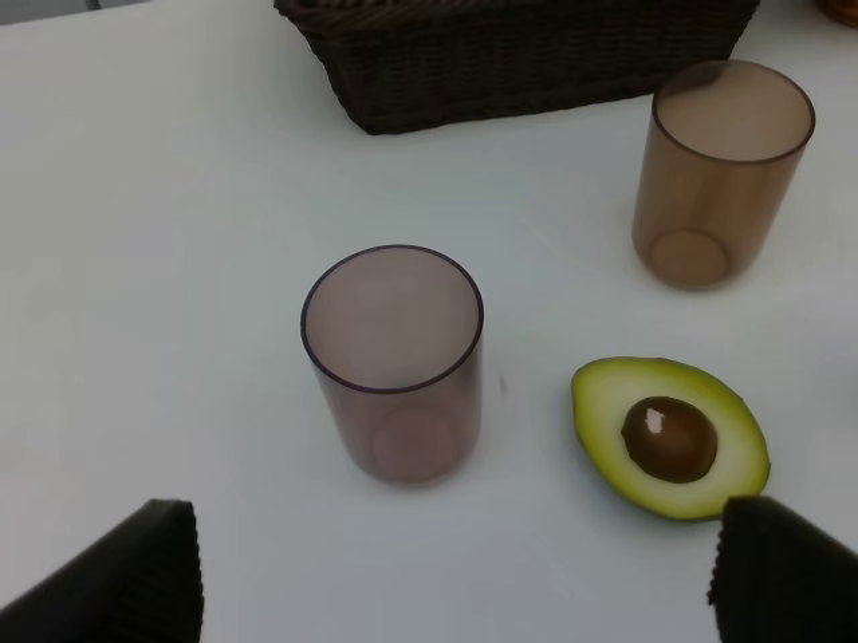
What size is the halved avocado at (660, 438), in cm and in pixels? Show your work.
Real size ≈ 7.6 cm
Edge pixels: (579, 438), (763, 438)
Apparent size = 763 − 579 = 184 px
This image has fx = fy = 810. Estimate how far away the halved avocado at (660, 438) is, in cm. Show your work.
Depth = focal length × real size / apparent size = 810 × 7.6 / 184 = 33.5 cm
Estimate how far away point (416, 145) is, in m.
0.516
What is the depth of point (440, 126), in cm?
52.3
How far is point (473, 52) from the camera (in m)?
0.471
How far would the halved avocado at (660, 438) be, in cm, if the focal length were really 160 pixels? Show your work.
Depth = focal length × real size / apparent size = 160 × 7.6 / 184 = 6.6 cm
